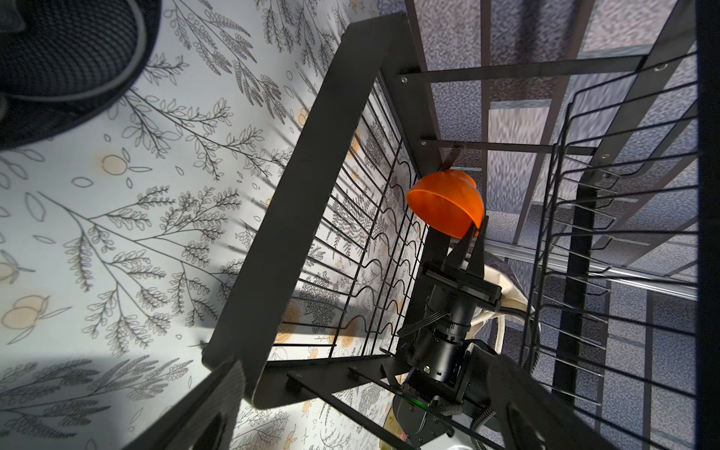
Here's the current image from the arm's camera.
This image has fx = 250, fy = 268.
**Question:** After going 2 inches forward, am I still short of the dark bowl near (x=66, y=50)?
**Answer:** no

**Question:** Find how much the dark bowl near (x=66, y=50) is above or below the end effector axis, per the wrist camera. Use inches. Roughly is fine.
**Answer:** Seen from the wrist camera, the dark bowl near (x=66, y=50) sits off the gripper axis vertically, at 4 inches up.

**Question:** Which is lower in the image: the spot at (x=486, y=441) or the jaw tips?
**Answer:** In the image, the spot at (x=486, y=441) appears lower than the jaw tips.

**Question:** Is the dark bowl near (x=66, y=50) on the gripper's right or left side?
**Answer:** Horizontally, the dark bowl near (x=66, y=50) is offset from the gripper to the left.

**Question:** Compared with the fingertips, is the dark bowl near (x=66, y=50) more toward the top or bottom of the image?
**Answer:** The dark bowl near (x=66, y=50) is nearer the top of the image than the fingertips.

